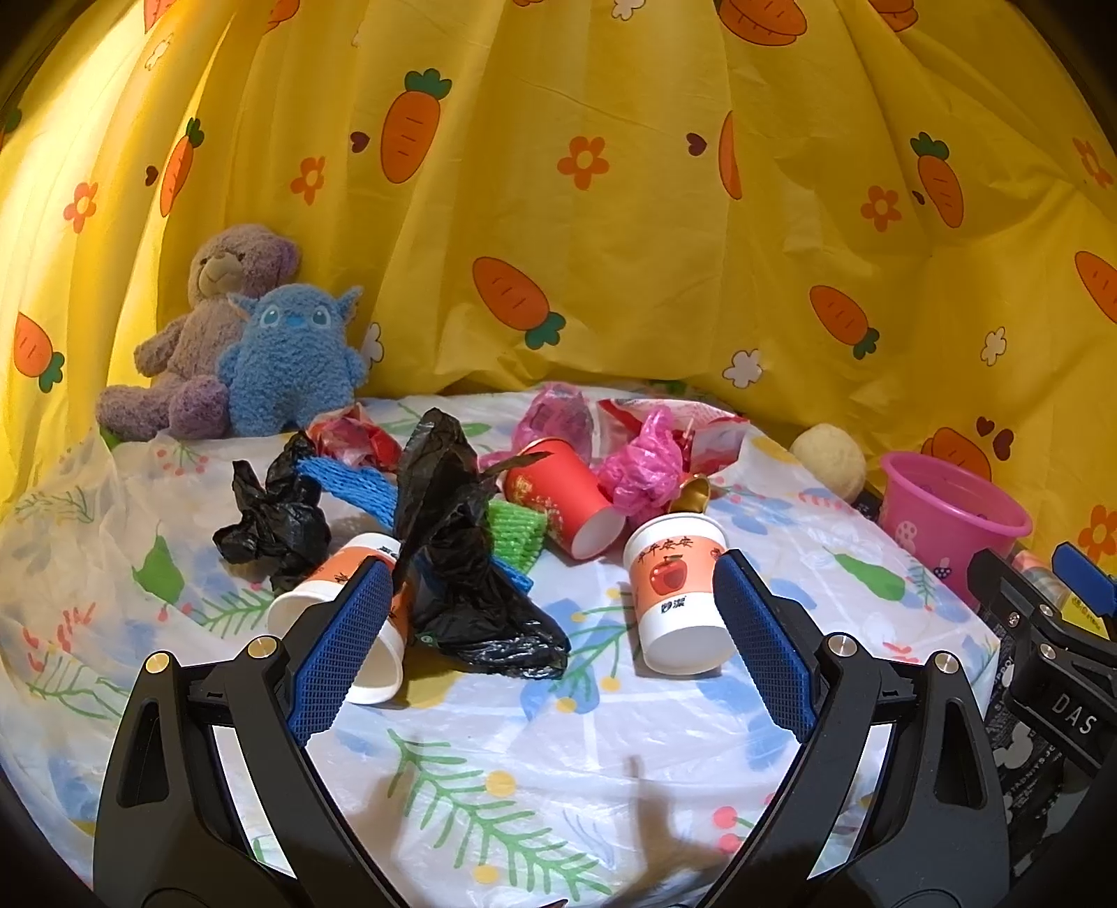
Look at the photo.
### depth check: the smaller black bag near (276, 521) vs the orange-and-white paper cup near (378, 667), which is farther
The smaller black bag, it's more distant.

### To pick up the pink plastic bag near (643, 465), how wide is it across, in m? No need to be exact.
That'd be about 0.06 m.

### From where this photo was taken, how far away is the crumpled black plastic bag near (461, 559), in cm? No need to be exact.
Close to 21 cm.

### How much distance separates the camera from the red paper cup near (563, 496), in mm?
Its depth is about 299 mm.

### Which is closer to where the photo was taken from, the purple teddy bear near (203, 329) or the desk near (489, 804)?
Looks like the desk.

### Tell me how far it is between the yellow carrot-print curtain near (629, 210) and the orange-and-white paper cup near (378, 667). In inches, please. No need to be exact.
Approximately 21 in.

